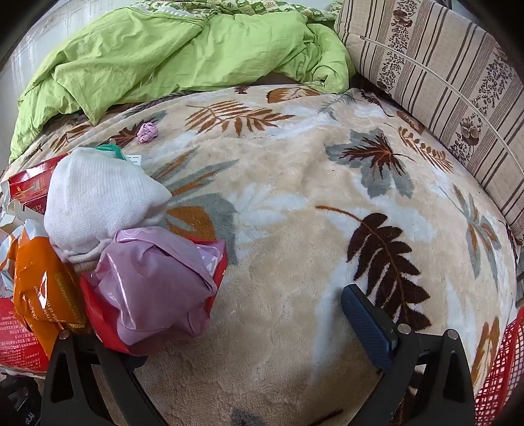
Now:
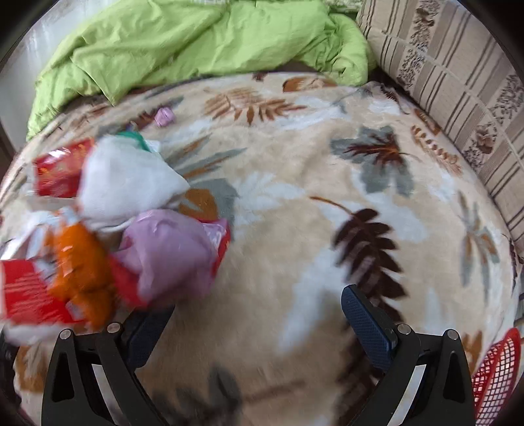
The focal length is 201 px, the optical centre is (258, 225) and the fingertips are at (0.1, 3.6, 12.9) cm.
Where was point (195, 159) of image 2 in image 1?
[183, 174]
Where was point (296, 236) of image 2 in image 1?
[308, 250]
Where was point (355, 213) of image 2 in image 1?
[363, 219]
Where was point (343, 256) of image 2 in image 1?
[361, 266]
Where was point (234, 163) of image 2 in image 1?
[227, 175]
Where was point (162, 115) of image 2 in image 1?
[145, 130]
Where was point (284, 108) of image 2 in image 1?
[271, 118]
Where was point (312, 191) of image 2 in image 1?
[316, 200]
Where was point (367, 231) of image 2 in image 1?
[380, 237]
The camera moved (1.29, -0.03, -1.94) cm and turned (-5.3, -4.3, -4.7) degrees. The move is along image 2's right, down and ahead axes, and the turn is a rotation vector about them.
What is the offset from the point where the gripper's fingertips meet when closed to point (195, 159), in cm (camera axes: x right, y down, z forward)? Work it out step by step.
Same point in image 1: (183, 174)
Lens distortion: small
Corrected for the turn = (183, 174) rotated by (5.3, 4.3, 4.7) degrees = (203, 150)
Disparity in y = 150 - 159 = -9 px, too small to triangulate
Depth: about 19.0 cm
Right of the camera: about -6.4 cm
Down from the camera: about -6.7 cm
Offset = (right, down, depth) - fingertips = (-6.4, -6.7, 19.0) - (0.1, 3.6, 12.9) = (-6.5, -10.3, 6.1) cm
Between the fingers? no
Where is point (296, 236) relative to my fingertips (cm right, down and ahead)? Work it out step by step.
Same point in image 1: (308, 250)
Lens distortion: small
Corrected for the turn = (308, 250) rotated by (5.3, 4.3, 4.7) degrees = (322, 236)
Disparity in x = 322 - 296 = 26 px
Pixels from centre = 322 - 258 = 64 px
Depth = (focal length * move right - pixels from centre * move ahead) / disparity = (201 * 1.29 - 64 * (-1.94)) / 26 = (259.29 - (-124.16)) / 26 = 383.45 / 26 = 14.7 cm
Right of the camera = (x - centre x) * depth / focal length = (296 - 258) * 14.7 / 201 = 2.8 cm
Down from the camera = (y - centre y) * depth / focal length = (236 - 225) * 14.7 / 201 = 0.8 cm
Offset = (right, down, depth) - fingertips = (2.8, 0.8, 14.7) - (0.1, 3.6, 12.9) = (2.7, -2.8, 1.8) cm
Between the fingers? no
